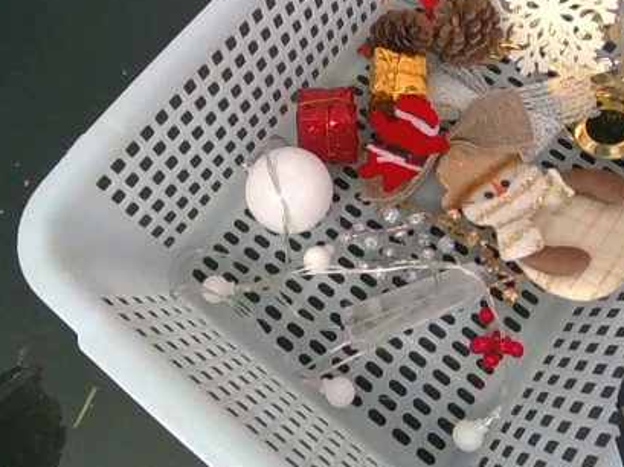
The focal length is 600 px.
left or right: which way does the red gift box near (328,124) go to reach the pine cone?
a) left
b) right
b
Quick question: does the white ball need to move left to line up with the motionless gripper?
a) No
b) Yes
a
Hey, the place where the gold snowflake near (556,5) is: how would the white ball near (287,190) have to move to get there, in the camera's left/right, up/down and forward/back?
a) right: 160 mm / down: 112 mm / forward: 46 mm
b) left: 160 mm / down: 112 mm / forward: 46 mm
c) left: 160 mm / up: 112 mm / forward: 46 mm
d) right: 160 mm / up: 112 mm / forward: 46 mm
d
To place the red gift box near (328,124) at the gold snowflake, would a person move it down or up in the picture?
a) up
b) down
a
